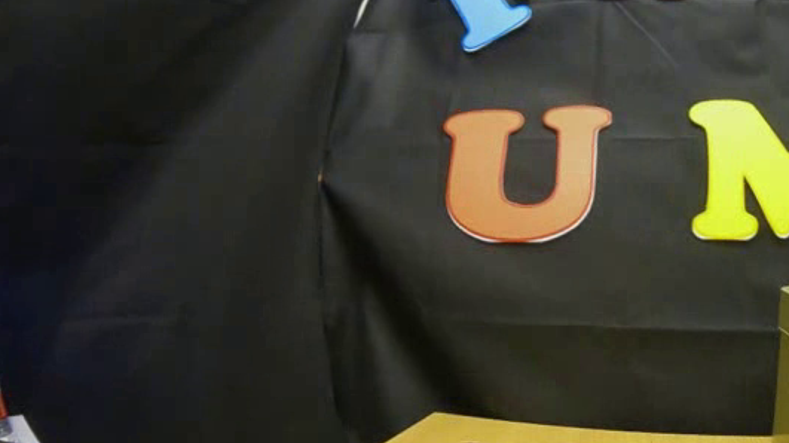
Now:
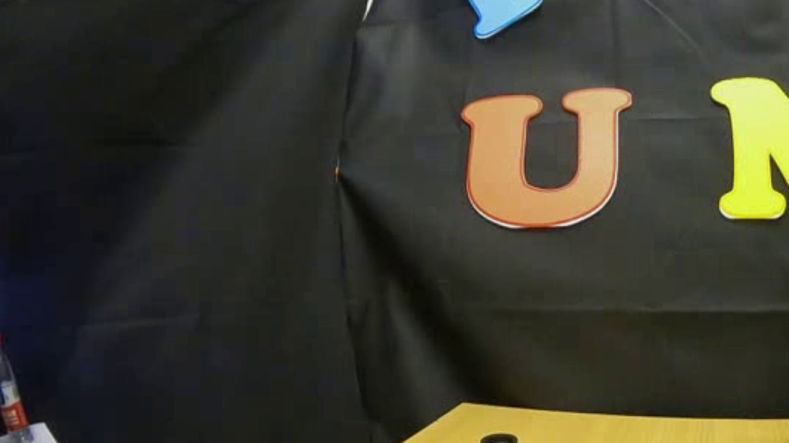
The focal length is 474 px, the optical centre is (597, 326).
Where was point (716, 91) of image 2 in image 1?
[695, 112]
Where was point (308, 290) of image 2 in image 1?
[286, 295]
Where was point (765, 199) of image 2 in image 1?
[738, 221]
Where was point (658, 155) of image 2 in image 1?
[635, 174]
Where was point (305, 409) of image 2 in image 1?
[279, 414]
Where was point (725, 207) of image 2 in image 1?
[698, 227]
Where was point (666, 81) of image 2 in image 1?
[646, 100]
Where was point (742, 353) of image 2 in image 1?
[710, 369]
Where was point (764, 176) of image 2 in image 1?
[738, 198]
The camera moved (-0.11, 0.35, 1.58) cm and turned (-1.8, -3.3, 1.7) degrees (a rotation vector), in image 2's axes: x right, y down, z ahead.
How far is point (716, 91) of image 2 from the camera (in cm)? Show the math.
Same point in image 1: (695, 112)
Lens distortion: too large to triangulate
Depth by eye ≈ 76.6 cm
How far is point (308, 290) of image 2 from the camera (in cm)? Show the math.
Same point in image 1: (286, 295)
Lens distortion: too large to triangulate
Depth by eye ≈ 77.1 cm
